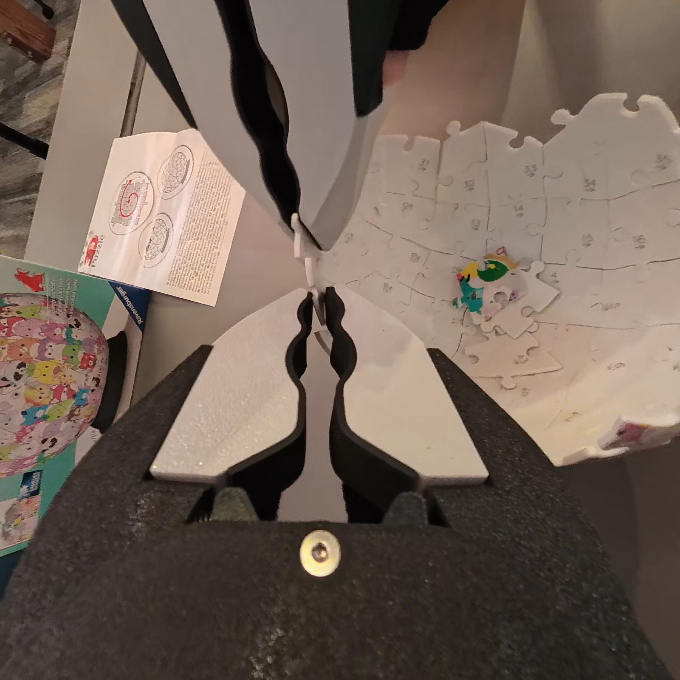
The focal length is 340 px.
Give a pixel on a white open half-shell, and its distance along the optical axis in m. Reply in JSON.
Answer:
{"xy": [578, 223], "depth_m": 0.135}

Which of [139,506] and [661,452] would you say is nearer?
[139,506]

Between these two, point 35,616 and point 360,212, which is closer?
point 35,616

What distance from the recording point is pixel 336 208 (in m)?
0.11

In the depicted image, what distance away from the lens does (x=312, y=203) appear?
4.41 inches

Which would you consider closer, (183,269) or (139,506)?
(139,506)

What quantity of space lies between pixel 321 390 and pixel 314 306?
99mm

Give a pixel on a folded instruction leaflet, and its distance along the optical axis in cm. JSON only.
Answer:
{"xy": [164, 218], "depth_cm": 29.1}

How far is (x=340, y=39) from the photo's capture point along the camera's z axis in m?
0.08

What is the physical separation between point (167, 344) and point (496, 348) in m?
0.25

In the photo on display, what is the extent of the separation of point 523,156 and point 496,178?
12 mm

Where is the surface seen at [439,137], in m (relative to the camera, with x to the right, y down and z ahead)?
(0.058, -0.122, 0.198)

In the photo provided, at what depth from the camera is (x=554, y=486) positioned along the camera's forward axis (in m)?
0.07

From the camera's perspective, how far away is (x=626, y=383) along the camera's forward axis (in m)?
0.12

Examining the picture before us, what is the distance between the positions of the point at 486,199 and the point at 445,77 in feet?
0.36

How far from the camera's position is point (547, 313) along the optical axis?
14.8 cm

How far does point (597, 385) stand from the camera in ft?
0.40

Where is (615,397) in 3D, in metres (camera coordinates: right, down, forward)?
(0.086, 0.017, 0.114)

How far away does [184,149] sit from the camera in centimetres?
28.9
